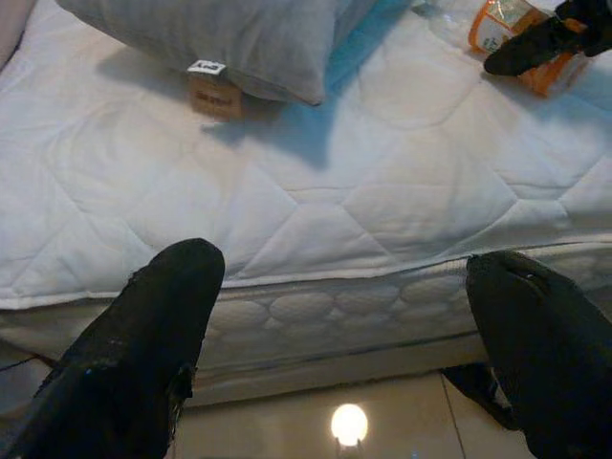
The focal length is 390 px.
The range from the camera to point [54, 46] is 46.7 centimeters.
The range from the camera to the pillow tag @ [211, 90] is 31.2 centimeters.
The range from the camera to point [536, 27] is 30.6 centimeters.
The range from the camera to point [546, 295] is 7.3 centimeters.
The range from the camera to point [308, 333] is 47.5 centimeters.
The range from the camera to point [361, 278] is 39.1 centimeters.
